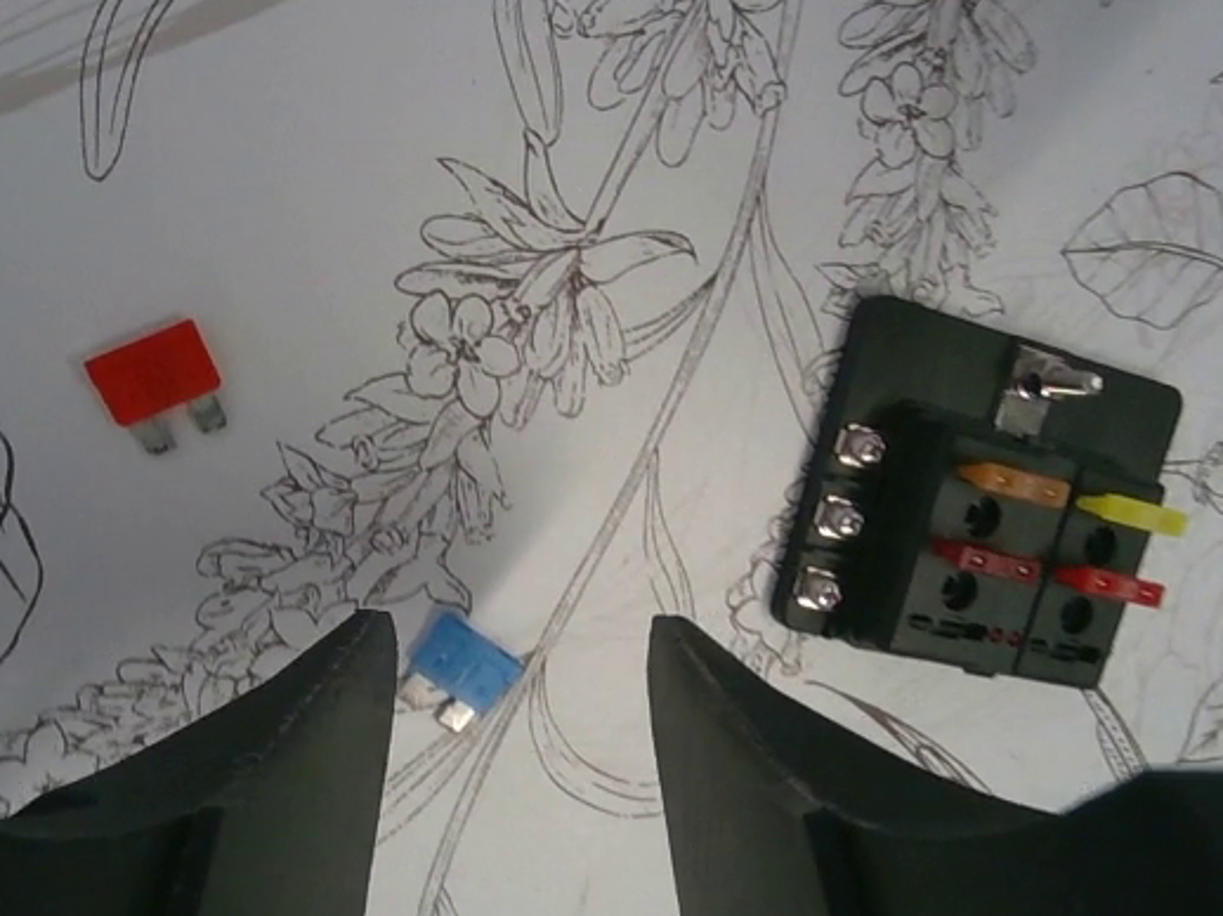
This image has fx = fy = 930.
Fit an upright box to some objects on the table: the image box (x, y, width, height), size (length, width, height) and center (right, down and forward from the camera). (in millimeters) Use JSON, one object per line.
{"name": "black fuse box", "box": [774, 297, 409, 390], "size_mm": [85, 68, 29], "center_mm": [83, 10, 196]}

